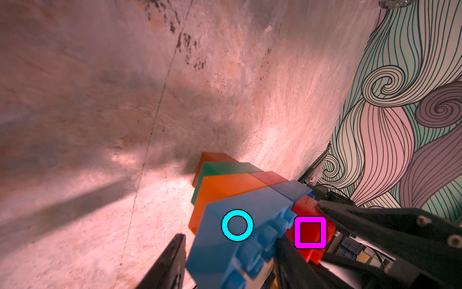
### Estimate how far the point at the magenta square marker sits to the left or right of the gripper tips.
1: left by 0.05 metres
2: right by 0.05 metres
2

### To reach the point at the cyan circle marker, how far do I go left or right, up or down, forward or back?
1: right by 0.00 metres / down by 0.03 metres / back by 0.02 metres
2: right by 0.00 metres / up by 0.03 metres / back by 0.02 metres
2

